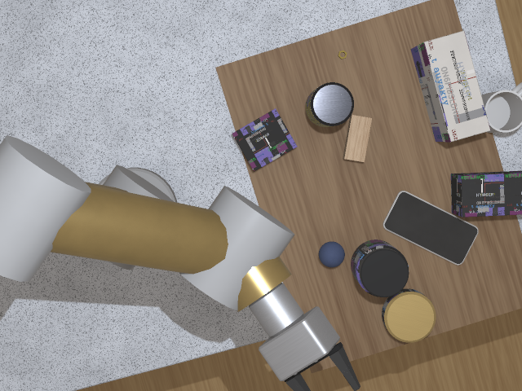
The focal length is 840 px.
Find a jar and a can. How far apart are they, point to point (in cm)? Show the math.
Jar: at (379, 268), depth ≈ 130.7 cm
Can: at (409, 315), depth ≈ 138.0 cm
Gap in the image plane ≈ 10.2 cm
Depth gap = 138.0 − 130.7 = 7.3 cm
Straight-line distance = √(gap in the image plane² + depth gap²) = √(10.2² + 7.3²) = 12.5 cm
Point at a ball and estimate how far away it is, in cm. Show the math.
Position in the image: (331, 254)
Opposite edges: (319, 254), (344, 254)
Size in pixels = 344 − 319 = 25 px
True size ≈ 4.1 cm
Distance from the camera = focal length × true size / size in pixels = 840 × 4.1 / 25 = 137.8 cm
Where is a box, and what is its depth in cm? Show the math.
Position in the image: (450, 88)
Opposite edges: (437, 38), (463, 137)
Size in pixels = √((463 − 437)² + (137 − 38)²) = 102 px
True size ≈ 15.6 cm
Distance from the camera = focal length × true size / size in pixels = 840 × 15.6 / 102 = 128.5 cm
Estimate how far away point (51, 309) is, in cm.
140.8
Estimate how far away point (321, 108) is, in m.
1.268
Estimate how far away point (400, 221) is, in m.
1.396
